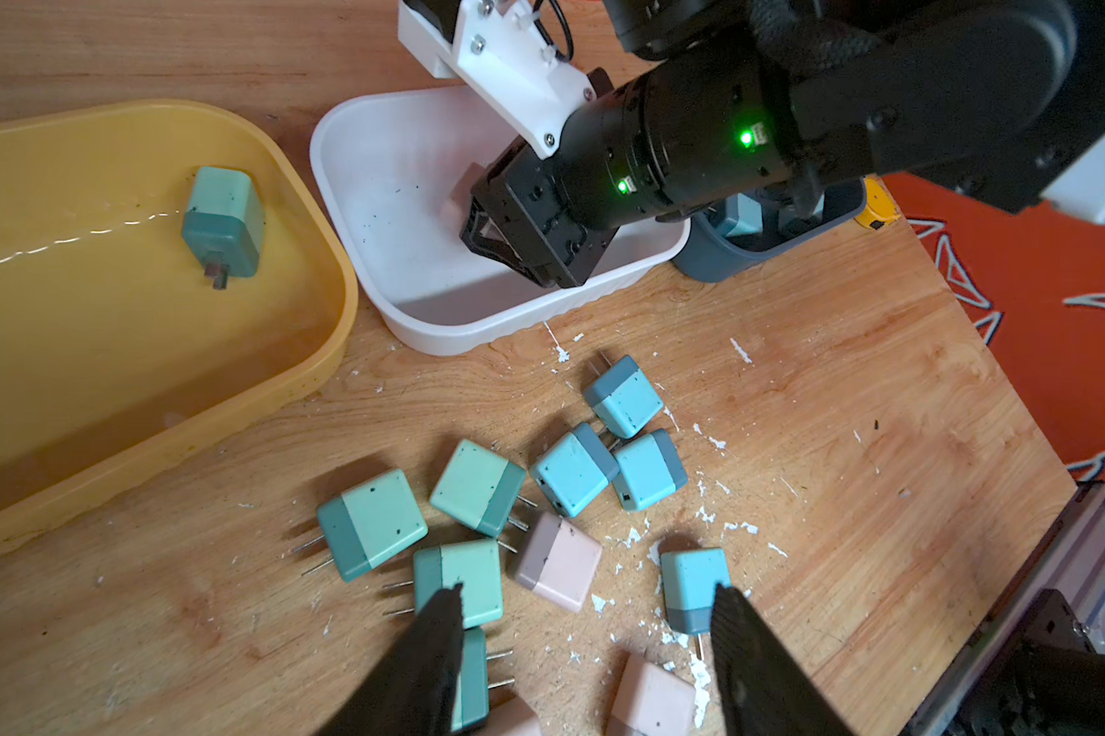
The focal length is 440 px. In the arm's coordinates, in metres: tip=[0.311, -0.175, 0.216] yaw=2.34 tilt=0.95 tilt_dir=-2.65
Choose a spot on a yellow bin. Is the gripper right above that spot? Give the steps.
Yellow bin: pixel (107, 365)
Where the gripper would land: (465, 584)
Error right in the image ≈ -0.200 m
Error up in the image ≈ 0.102 m
Image right, in the arm's axes = (cos(yaw), sin(yaw)) = (cos(2.34), sin(2.34)) = (-0.696, 0.718)
Image up, in the arm's axes = (-sin(yaw), cos(yaw)) = (-0.718, -0.696)
Move = error right × image right + error up × image up = -0.200 × (-0.696, 0.718) + 0.102 × (-0.718, -0.696) = (0.066, -0.215) m
New position = tip + move = (0.311, -0.175) + (0.066, -0.215) = (0.377, -0.390) m
Length of the move = √(0.066² + (-0.215)²) = 0.225 m
Lined up (within 0.02 m)? 0.225 ≥ 0.02, so no
